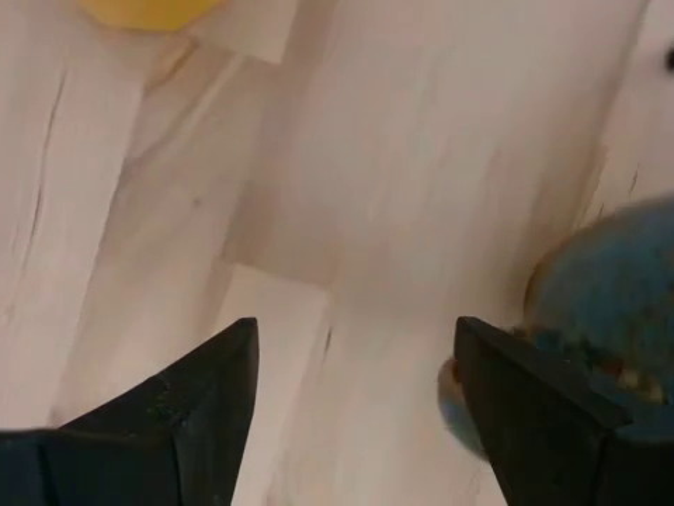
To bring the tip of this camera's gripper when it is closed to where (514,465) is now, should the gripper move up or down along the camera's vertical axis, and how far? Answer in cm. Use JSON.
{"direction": "down", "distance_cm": 1.9}

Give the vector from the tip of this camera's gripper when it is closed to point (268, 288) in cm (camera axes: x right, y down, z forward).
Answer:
(-3.4, -0.5, 7.5)

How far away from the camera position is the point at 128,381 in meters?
0.178

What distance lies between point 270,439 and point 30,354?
101mm

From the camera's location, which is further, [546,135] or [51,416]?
[546,135]

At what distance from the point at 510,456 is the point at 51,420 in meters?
0.174

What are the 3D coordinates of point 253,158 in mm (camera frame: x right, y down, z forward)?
(-33, -38, 180)

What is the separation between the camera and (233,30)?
0.175 meters

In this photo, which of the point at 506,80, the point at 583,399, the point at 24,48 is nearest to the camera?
the point at 583,399

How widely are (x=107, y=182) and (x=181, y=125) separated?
3.6 centimetres

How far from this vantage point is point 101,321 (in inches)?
6.88

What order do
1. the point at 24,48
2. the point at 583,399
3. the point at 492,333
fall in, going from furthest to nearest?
the point at 24,48, the point at 492,333, the point at 583,399

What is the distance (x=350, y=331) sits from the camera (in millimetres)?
191

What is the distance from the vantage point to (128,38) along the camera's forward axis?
6.66 inches

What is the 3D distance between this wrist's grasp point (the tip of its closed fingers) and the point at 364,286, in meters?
0.081

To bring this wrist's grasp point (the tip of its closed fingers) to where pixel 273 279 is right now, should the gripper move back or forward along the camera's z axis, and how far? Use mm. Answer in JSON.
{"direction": "forward", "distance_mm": 75}

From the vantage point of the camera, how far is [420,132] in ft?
0.620

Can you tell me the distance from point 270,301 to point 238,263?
2.0 centimetres

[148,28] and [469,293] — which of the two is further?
[469,293]

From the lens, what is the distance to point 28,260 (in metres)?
0.169

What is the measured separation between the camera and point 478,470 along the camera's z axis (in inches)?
8.04

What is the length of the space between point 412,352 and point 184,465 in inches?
5.72

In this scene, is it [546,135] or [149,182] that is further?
[546,135]

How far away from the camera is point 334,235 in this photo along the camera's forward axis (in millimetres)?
187

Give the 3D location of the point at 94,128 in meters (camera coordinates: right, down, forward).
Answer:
(-0.093, -0.048, 0.170)

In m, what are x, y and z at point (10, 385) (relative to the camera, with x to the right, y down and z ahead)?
(-0.128, 0.052, 0.171)

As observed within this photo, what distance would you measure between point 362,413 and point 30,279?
14.4 centimetres
